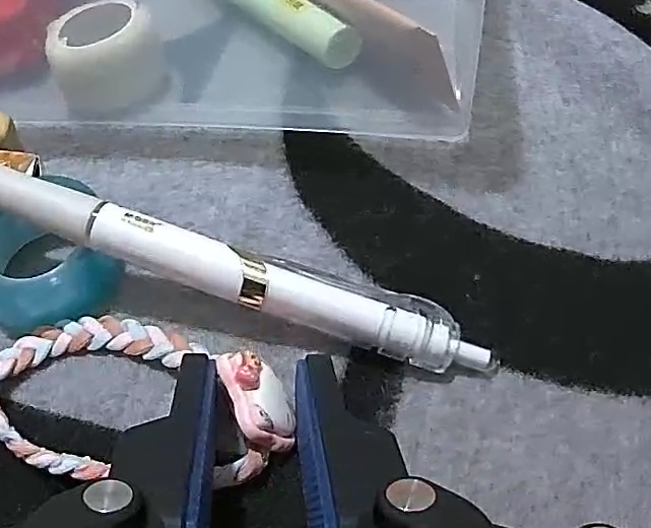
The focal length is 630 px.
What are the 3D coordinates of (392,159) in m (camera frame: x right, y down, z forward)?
(0.019, -0.029, 0.173)

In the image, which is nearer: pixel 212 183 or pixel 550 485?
pixel 550 485

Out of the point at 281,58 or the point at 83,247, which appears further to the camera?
the point at 281,58

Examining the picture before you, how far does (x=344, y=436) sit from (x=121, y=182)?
11.3cm

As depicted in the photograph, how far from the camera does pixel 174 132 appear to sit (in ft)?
0.612

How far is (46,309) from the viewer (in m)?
0.139

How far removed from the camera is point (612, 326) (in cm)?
13.7

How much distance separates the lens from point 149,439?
0.301 ft

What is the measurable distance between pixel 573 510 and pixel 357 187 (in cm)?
9.8

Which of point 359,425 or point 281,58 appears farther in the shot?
point 281,58

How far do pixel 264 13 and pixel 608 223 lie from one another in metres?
0.105

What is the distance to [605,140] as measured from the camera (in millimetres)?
172

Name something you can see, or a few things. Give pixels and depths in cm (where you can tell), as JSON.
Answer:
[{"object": "braided bracelet", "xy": [68, 360]}, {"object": "teal ring", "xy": [43, 269]}, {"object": "white pen", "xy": [220, 264], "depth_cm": 13.0}]

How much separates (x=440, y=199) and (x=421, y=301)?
0.034m

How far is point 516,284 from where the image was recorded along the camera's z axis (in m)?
0.146

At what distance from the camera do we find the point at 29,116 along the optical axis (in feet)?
0.629

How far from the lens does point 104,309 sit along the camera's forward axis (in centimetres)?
14.6

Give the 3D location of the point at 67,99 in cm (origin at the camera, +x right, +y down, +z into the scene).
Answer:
(-8.2, -5.2, 18.3)
